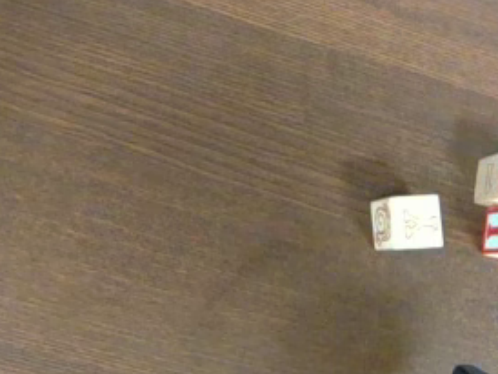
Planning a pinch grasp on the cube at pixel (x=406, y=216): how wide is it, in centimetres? 3.8
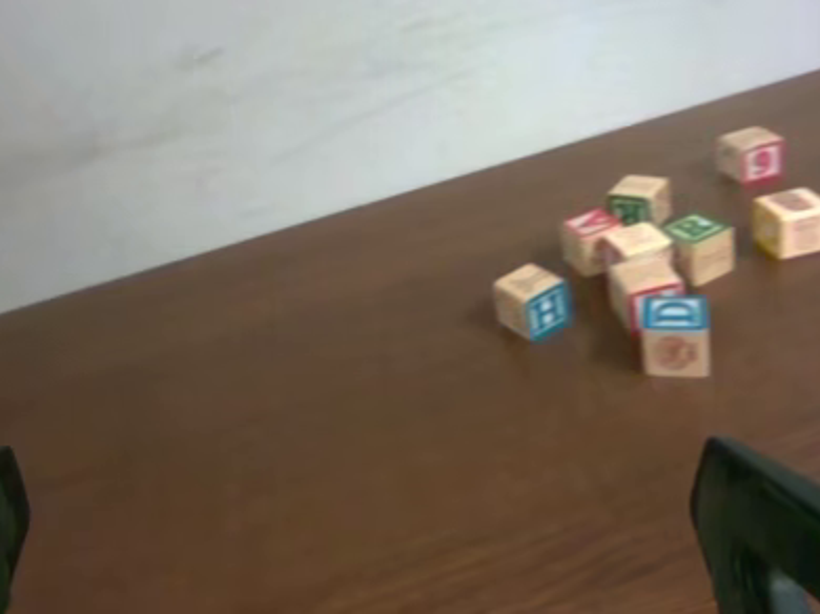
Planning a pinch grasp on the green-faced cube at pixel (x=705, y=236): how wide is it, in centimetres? 3.4
